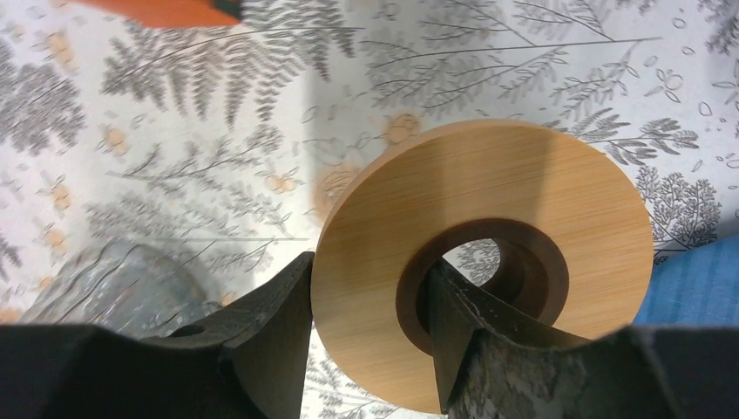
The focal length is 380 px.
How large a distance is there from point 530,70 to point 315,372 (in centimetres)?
25.1

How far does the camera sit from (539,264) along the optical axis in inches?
5.03

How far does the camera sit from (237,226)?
25.1cm

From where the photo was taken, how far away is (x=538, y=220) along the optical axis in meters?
0.12

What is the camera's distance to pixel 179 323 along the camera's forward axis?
24.3cm

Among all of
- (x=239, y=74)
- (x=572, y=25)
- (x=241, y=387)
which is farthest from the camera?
(x=239, y=74)

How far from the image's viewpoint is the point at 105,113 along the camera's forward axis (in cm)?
23.4

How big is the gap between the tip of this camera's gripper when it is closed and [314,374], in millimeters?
178

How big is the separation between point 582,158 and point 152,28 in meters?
0.23

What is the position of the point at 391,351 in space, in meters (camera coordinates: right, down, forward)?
(0.007, 0.051, 0.141)

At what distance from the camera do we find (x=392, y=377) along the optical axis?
0.15 m

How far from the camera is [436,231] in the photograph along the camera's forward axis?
0.12m

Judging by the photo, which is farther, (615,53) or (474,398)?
(615,53)

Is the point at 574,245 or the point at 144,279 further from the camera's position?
the point at 144,279

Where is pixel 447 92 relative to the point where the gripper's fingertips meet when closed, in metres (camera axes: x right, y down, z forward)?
(0.043, -0.087, 0.064)

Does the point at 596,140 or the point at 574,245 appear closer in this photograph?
the point at 574,245

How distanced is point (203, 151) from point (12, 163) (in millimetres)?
135

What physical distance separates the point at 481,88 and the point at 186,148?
0.601 ft

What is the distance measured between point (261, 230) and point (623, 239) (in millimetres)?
202

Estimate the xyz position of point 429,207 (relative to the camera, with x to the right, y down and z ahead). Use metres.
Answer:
(0.017, -0.002, 0.117)

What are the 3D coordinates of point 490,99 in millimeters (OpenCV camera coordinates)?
(66, -65, 213)

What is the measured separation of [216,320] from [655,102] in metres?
0.24

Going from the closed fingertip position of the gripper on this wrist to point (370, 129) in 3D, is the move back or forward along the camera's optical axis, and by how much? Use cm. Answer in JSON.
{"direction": "forward", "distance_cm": 7.4}

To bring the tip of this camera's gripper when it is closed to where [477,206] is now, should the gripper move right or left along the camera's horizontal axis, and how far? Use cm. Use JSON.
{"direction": "right", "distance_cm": 3.3}

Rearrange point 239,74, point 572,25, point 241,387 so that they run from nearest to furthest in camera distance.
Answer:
point 241,387, point 572,25, point 239,74

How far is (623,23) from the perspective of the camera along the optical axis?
195mm

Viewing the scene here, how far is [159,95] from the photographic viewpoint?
0.23 metres
